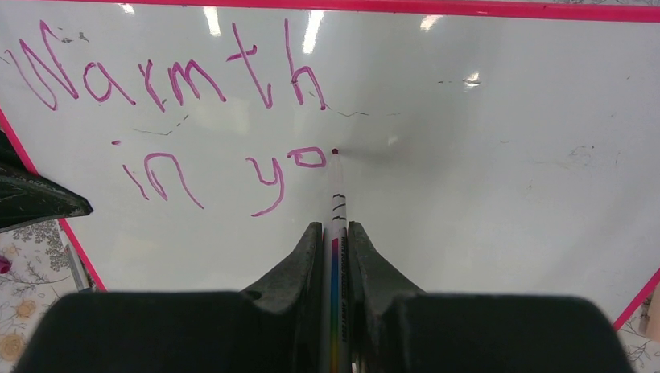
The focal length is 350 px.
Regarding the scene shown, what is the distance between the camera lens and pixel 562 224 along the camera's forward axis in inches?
7.94

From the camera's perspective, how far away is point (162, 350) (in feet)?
0.099

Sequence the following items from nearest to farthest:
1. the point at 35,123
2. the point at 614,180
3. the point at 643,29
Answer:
the point at 643,29, the point at 614,180, the point at 35,123

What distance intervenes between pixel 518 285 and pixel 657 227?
8.5 cm

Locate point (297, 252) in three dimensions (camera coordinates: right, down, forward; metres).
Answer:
(-0.010, 0.020, 0.106)

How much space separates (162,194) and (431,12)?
0.631ft

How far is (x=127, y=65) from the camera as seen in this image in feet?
0.603

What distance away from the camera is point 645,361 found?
321mm

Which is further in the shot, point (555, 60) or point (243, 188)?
point (243, 188)

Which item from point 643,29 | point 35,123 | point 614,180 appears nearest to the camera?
point 643,29

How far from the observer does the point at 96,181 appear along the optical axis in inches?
9.16

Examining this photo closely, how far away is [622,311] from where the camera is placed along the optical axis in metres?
0.238

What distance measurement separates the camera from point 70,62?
0.187 metres

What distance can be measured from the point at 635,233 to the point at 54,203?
372mm

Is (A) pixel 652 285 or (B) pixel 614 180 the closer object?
(B) pixel 614 180

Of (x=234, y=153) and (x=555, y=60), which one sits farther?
(x=234, y=153)

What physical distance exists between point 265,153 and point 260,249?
80 millimetres

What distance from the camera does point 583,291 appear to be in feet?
0.759

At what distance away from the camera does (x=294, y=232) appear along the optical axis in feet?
0.769

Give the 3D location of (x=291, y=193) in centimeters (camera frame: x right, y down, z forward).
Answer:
(-2.3, 0.4, 21.6)

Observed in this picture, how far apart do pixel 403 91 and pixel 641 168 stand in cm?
13.1

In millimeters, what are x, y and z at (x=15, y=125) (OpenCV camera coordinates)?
(-193, -37, 216)

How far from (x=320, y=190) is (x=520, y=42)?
0.418 feet
